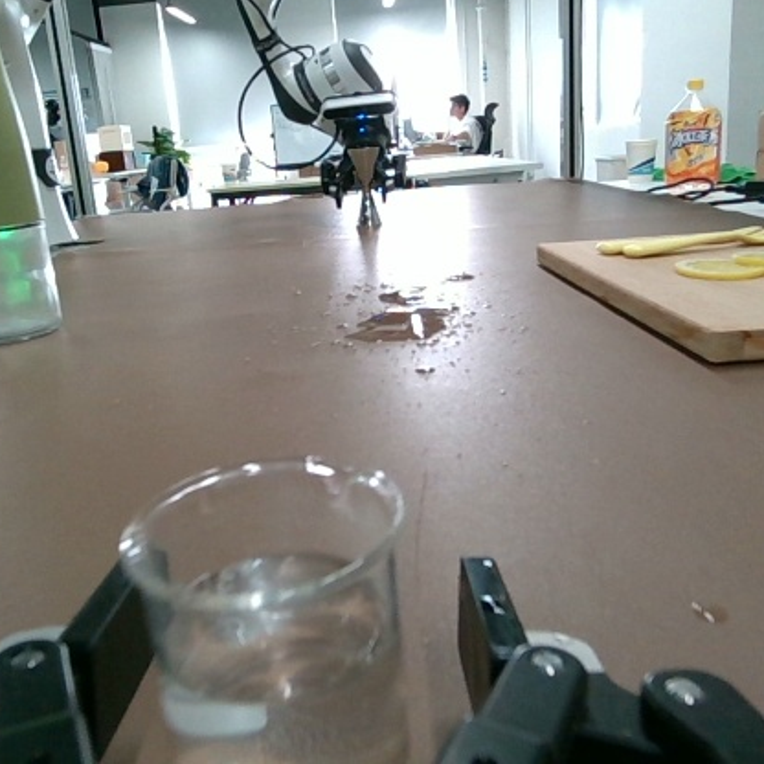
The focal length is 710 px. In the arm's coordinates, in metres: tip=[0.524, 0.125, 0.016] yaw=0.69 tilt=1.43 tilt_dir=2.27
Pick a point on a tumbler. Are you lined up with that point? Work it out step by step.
Tumbler: pixel (265, 616)
Spot straight below the gripper: (317, 623)
Gap right in the image: about -0.013 m
Gap up in the image: about -0.003 m
Image right, in the arm's axes = (cos(yaw), sin(yaw)) = (cos(0.69), sin(0.69)) = (0.771, 0.637)
Image up, in the arm's axes = (-sin(yaw), cos(yaw)) = (-0.637, 0.771)
Move = gap right * image right + gap up * image up = -0.013 * (0.771, 0.637) + (-0.003) * (-0.637, 0.771) = (-0.008, -0.011) m
Target = tip + move = (0.524, 0.125) + (-0.008, -0.011) = (0.516, 0.114) m
Distance to move = sqrt((-0.008)^2 + (-0.011)^2) = 0.014 m
Lined up (within 0.02 m)? 0.014 < 0.02, so yes
